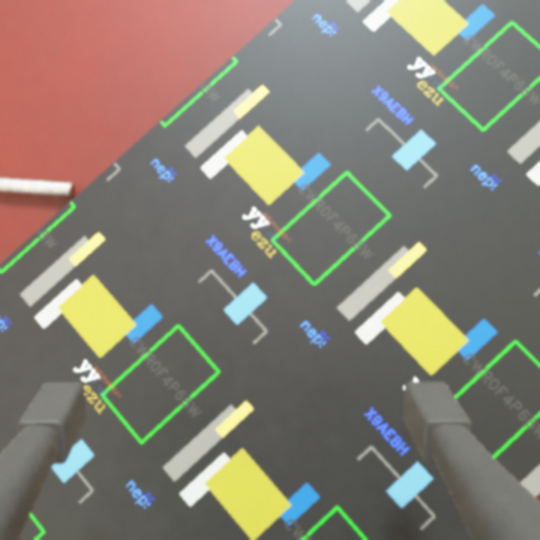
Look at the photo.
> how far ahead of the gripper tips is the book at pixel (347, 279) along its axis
Roughly 1.9 in
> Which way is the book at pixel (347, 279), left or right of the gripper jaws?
Right
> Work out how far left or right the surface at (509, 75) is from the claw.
Right by 3.4 in
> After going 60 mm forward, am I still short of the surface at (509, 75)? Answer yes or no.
Yes
